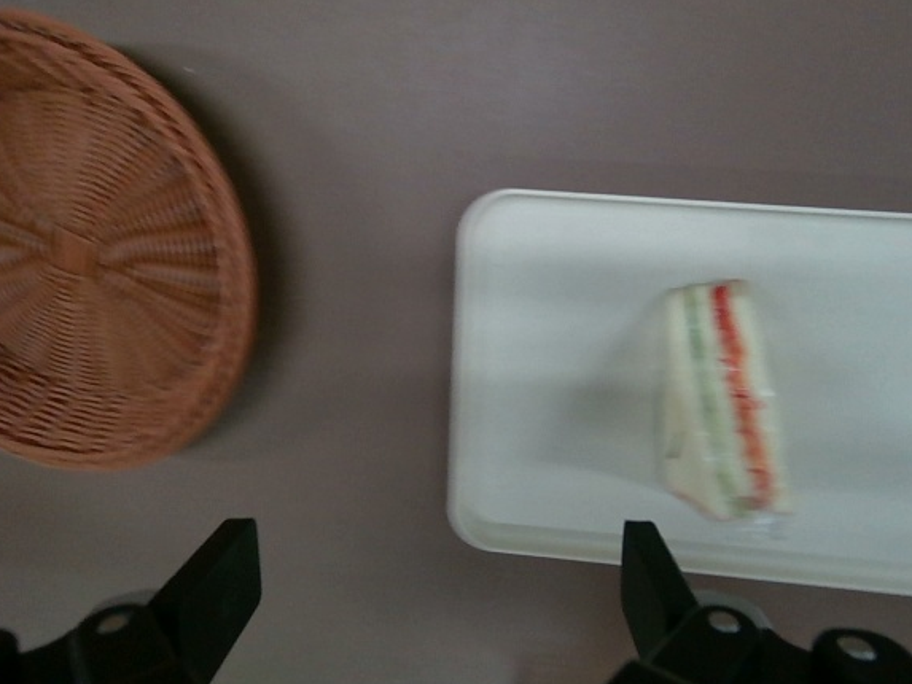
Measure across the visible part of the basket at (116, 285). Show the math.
Real span ≈ 26.6 cm
Opposite edges: (116, 53), (116, 466)
Span in the image = 466 − 53 = 413 px
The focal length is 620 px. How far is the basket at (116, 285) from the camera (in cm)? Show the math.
Distance = focal length × real span ÷ span in the image = 620 × 26.6 ÷ 413 = 39.9 cm
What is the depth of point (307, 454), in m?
0.468
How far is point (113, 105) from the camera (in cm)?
39.5
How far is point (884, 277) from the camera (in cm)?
38.5
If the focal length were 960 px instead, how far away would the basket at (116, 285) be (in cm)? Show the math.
Distance = focal length × real span ÷ span in the image = 960 × 26.6 ÷ 413 = 61.8 cm
